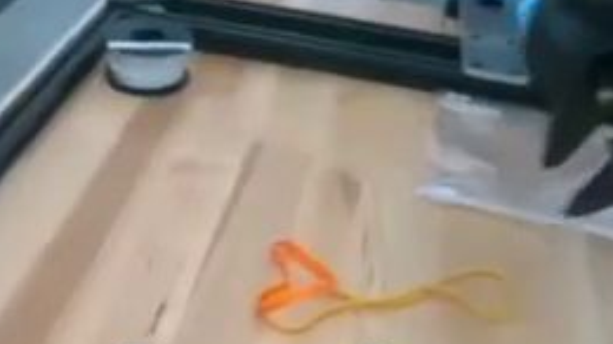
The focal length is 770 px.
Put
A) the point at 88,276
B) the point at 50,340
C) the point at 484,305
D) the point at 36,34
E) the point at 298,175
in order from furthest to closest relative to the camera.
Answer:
the point at 36,34, the point at 298,175, the point at 484,305, the point at 88,276, the point at 50,340

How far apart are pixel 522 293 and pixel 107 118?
29.8 centimetres

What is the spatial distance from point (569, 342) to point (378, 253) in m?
0.112

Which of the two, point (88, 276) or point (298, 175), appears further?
point (298, 175)

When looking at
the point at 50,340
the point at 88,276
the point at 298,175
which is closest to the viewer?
the point at 50,340

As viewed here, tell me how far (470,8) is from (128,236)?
43.3cm

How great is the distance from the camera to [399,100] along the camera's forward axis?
62.4cm

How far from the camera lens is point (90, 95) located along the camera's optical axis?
22.23 inches

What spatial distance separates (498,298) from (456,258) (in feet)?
0.119

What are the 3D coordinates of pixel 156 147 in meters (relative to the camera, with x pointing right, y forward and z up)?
(-0.103, 0.518, 0.017)

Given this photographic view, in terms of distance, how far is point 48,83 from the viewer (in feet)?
1.757

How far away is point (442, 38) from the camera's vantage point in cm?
69.1

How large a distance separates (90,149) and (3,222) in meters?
0.095

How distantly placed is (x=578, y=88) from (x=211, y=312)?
20.5 centimetres

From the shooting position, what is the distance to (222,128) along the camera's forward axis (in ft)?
1.809

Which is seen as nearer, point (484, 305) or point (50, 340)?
point (50, 340)

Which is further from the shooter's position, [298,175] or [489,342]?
[298,175]

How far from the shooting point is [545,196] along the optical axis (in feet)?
1.762

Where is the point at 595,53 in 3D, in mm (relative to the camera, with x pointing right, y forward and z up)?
(123, 360, 50)

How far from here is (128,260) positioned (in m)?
0.417

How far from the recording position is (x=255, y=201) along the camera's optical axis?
0.482m

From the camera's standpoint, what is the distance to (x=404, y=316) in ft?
1.362

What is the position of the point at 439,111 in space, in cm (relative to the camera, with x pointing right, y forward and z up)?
(9.9, 61.7, 4.4)
